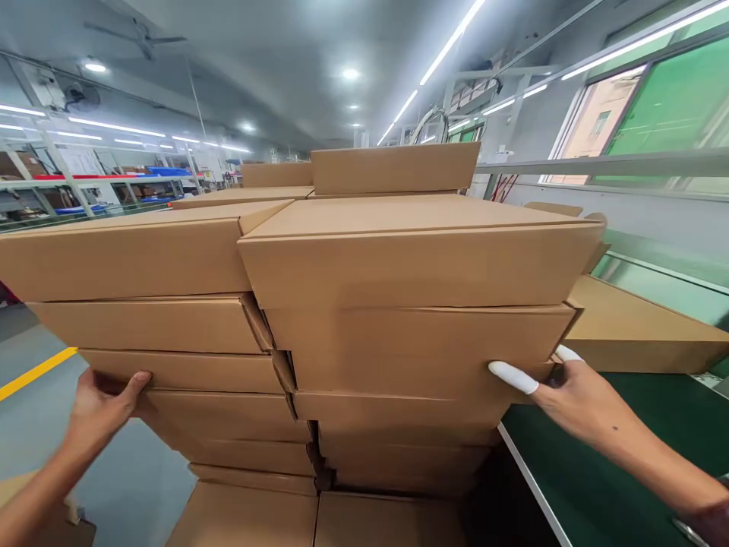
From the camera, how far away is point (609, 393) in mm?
282

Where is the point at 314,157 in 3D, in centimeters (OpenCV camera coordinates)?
(-9.4, -28.4, 45.0)

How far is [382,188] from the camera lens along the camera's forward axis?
0.493 metres

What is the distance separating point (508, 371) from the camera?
0.302 m

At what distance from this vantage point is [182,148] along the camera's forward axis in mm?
3186

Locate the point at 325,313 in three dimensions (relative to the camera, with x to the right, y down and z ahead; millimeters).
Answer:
(-44, 58, 273)

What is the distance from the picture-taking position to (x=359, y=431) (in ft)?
1.401

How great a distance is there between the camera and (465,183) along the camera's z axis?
20.10 inches

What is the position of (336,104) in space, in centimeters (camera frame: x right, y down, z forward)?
(-91.6, -693.4, 768.1)

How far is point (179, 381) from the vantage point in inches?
13.19

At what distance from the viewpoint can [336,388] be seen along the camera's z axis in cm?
35.8

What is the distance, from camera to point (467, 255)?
0.746 feet
